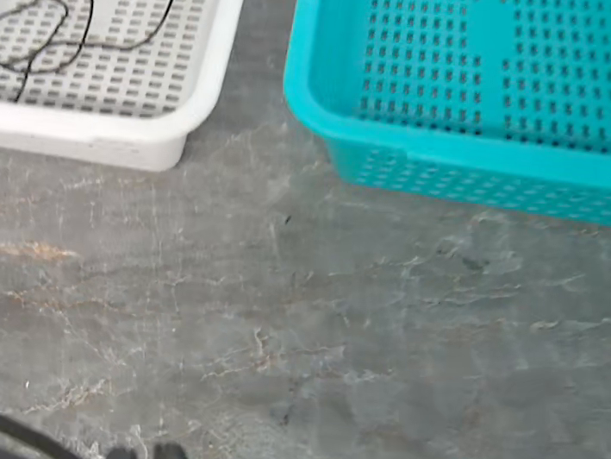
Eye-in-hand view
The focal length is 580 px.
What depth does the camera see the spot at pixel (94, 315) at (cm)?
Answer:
35.6 centimeters
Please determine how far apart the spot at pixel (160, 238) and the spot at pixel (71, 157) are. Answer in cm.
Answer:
9.3 centimeters
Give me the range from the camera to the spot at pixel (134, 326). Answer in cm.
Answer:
35.6 centimeters
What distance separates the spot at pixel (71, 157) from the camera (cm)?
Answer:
39.8 centimeters
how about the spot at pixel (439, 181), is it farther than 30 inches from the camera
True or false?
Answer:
False
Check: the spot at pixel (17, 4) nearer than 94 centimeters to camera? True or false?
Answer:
True
